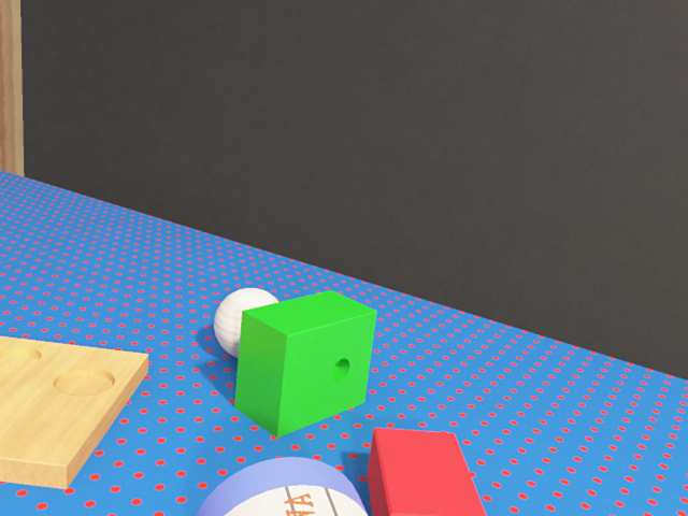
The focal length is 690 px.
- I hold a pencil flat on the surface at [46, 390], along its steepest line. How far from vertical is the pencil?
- 90°
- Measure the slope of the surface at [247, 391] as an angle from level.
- 90°
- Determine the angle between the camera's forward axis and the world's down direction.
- 73°
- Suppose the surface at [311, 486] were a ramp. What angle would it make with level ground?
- 9°
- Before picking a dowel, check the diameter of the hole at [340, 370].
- 1.3 centimeters
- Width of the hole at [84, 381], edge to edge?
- 2.9 centimeters
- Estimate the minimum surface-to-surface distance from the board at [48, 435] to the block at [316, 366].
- 5.4 centimeters
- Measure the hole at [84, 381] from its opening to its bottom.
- 0.4 centimeters
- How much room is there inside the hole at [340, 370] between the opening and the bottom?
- 0.7 centimeters
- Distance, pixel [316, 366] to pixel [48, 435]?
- 12.4 centimeters
